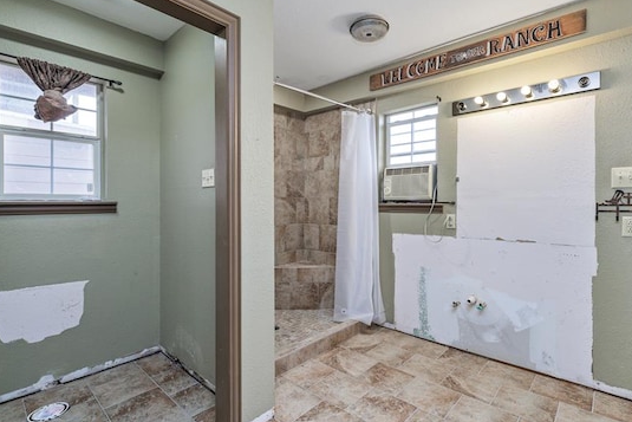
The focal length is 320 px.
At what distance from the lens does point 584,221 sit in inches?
77.8

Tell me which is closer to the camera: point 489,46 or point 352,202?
point 489,46

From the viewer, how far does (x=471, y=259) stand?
8.07ft

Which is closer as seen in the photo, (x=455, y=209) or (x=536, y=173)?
(x=536, y=173)

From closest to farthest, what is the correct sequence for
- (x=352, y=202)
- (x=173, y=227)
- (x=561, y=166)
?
(x=561, y=166), (x=173, y=227), (x=352, y=202)

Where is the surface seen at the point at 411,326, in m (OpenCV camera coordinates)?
(0.84, 1.01, 2.82)

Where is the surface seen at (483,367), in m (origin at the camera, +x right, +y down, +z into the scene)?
(1.20, 1.10, 2.28)

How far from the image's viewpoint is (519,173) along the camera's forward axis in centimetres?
223

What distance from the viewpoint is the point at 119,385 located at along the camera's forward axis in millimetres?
2161

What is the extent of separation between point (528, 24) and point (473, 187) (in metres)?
1.14

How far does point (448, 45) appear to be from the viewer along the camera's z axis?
7.96 ft

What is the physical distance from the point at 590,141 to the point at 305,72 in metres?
2.29

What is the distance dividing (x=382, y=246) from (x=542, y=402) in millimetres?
1563

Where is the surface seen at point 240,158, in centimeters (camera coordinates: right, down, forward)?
(-37, -26, 160)

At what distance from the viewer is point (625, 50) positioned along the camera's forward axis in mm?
1816

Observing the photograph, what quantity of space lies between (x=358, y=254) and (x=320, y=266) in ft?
1.99

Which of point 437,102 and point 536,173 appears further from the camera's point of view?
point 437,102

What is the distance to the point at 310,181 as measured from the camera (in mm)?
3823

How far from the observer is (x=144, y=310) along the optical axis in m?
2.55

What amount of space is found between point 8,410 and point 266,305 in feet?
5.22

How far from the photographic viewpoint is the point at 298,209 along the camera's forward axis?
391 centimetres

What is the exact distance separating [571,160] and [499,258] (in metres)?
0.80

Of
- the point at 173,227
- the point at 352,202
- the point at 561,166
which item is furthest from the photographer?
the point at 352,202
